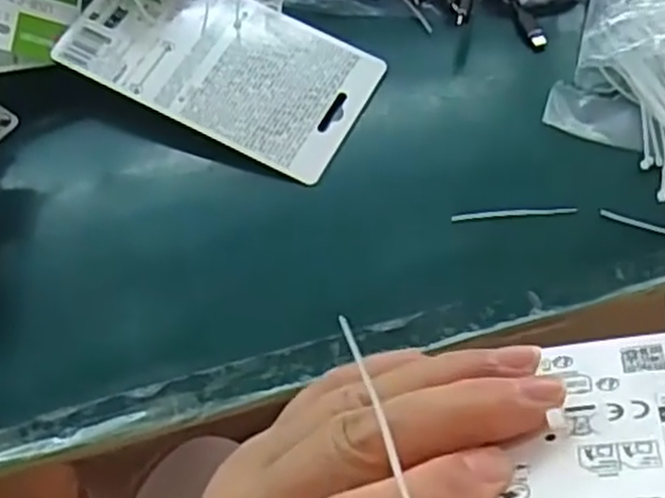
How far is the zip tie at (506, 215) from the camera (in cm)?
42.2
